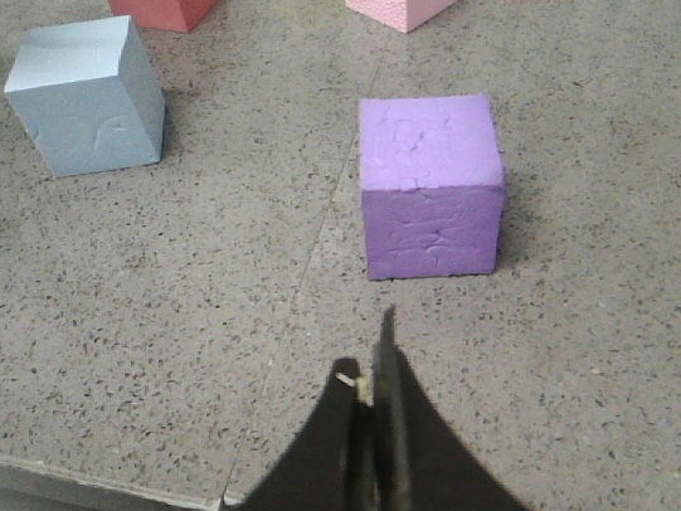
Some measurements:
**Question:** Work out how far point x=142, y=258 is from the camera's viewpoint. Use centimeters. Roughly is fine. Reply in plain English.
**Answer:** It's about 31 centimetres away.

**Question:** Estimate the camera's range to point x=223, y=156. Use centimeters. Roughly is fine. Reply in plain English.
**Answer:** Looks like 36 centimetres.

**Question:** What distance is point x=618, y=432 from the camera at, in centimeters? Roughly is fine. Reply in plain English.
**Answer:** I'd say 23 centimetres.

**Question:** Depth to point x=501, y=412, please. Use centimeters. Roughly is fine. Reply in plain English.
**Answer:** About 24 centimetres.

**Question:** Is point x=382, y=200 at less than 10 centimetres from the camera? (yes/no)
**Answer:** No

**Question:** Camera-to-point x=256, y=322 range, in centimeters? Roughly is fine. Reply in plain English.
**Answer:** The camera is 28 centimetres from point x=256, y=322.

